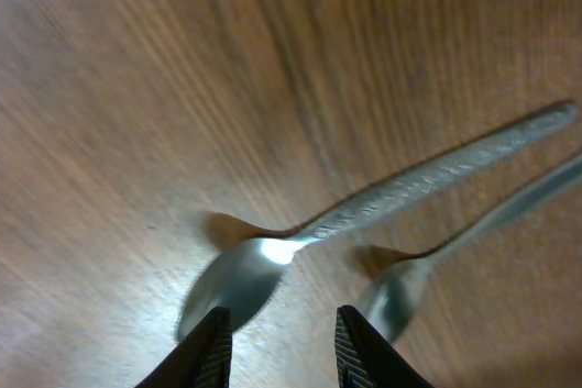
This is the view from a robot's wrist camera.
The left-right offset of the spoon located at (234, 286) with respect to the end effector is 1.6 centimeters left.
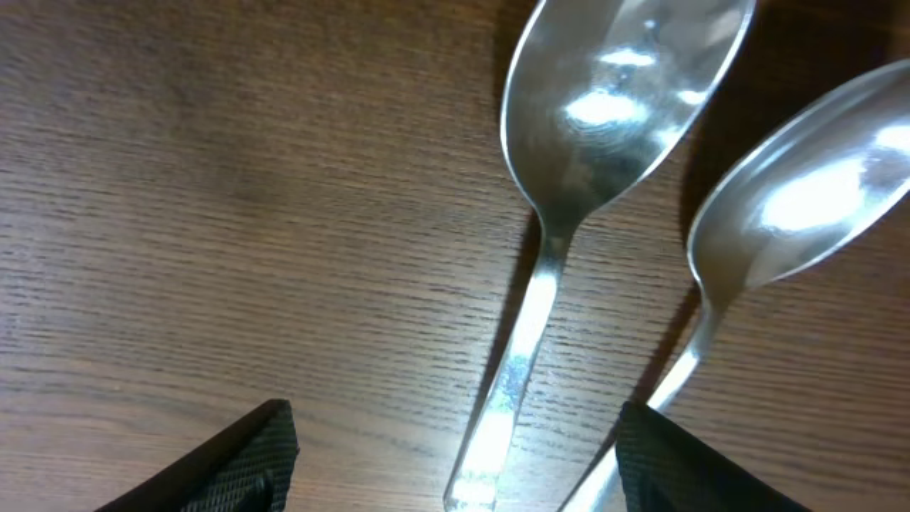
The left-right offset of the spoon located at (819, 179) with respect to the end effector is 7.9 centimeters right.
